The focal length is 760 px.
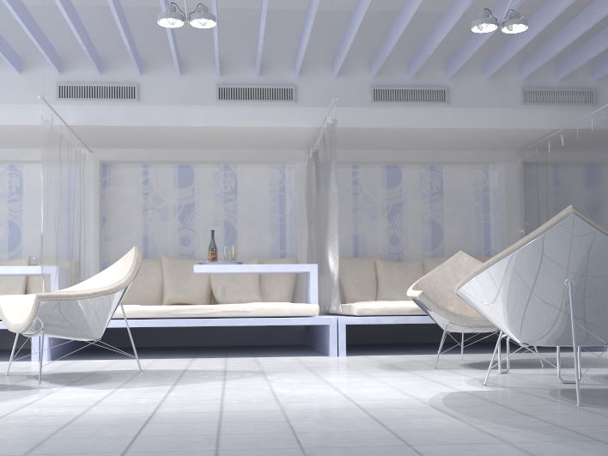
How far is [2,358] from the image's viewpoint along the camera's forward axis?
5.93 metres

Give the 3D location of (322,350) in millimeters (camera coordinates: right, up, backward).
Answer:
(152, -1009, -6218)

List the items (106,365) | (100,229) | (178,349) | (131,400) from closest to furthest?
(131,400) < (106,365) < (178,349) < (100,229)

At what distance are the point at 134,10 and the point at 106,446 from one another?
5.52 metres

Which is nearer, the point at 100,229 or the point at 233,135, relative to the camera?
the point at 233,135

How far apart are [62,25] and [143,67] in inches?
31.7

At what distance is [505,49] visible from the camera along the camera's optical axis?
658 cm

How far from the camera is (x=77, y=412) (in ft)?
9.07

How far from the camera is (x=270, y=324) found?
5695mm

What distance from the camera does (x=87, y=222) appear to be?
24.6 feet

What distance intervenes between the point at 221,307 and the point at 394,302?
4.50ft

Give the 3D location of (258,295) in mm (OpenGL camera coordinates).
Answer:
(-443, -667, -7453)

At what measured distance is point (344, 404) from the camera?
116 inches

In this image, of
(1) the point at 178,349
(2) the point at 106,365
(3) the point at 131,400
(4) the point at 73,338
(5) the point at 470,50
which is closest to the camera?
(3) the point at 131,400

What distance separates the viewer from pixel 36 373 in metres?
4.52

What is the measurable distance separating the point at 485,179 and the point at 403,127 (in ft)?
5.58

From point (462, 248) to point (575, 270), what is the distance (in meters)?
5.22

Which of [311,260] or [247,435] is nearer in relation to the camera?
[247,435]

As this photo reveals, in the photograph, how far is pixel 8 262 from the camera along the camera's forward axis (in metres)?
7.46

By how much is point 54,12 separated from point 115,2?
5.74 feet

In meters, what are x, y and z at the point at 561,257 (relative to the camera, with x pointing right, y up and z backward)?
(1.00, -0.11, -2.98)

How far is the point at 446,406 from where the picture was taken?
2.84 m

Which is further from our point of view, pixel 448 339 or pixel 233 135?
pixel 448 339
